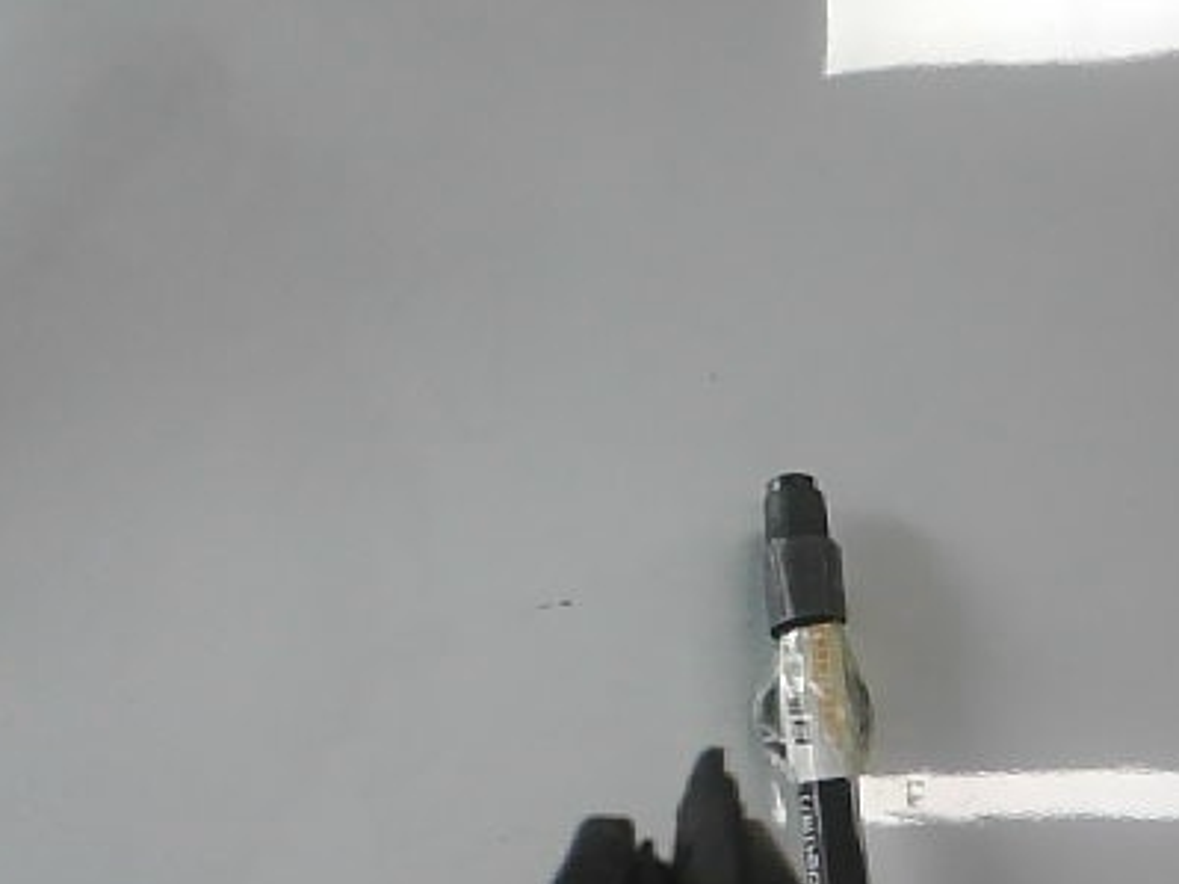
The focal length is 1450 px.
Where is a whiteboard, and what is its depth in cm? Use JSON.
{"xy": [178, 391], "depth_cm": 39.2}
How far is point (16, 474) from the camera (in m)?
0.386
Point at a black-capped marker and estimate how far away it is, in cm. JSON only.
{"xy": [811, 690], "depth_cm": 35.2}
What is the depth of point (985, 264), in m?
0.403
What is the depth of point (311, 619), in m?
0.380
